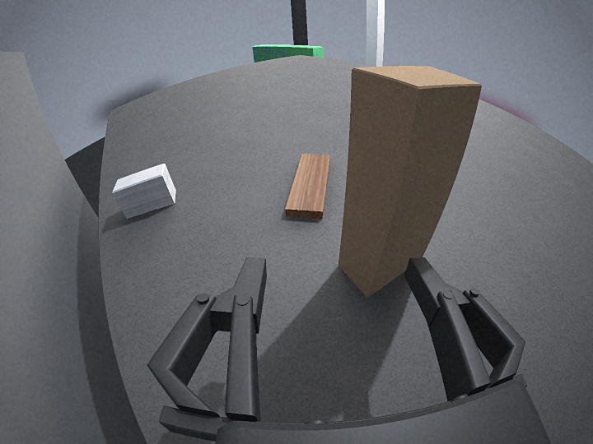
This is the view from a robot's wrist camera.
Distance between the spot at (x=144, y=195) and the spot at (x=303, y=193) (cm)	17.3 centimetres
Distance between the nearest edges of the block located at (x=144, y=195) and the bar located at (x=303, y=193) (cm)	13.0 centimetres
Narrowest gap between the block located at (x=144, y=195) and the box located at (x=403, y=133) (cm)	19.1 centimetres
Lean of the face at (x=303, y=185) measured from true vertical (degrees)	90 deg
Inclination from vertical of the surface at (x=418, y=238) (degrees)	0 deg
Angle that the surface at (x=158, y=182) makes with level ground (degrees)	89 deg
